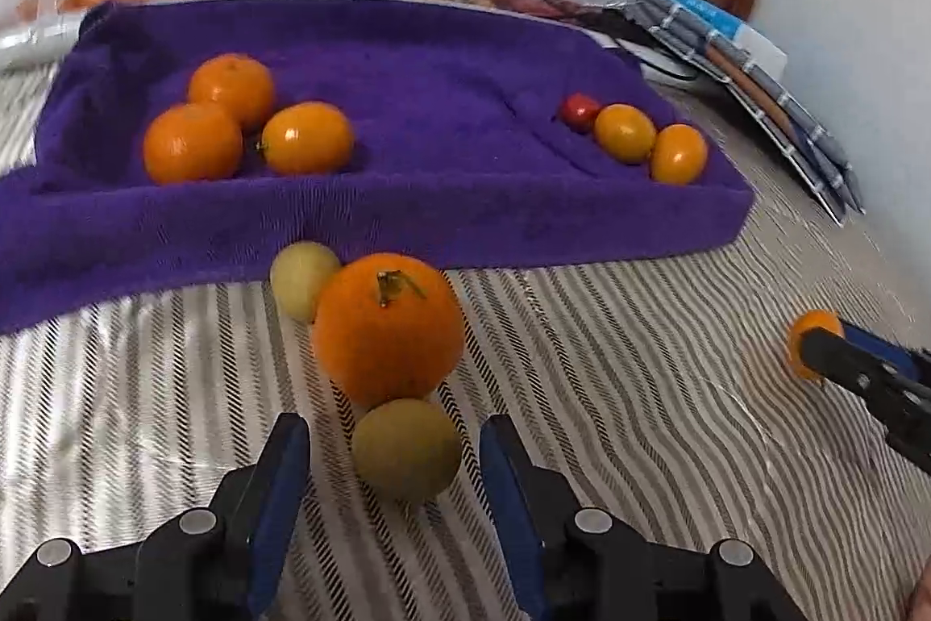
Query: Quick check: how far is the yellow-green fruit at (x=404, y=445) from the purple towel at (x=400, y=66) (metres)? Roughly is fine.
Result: 0.25 m.
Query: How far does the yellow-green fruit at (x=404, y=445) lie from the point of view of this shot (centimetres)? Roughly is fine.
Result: 12 cm.
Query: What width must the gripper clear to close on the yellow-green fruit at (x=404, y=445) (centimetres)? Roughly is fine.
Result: 3 cm.
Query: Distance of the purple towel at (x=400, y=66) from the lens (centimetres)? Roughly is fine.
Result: 28 cm.
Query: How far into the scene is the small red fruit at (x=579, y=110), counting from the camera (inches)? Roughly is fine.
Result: 10 in.
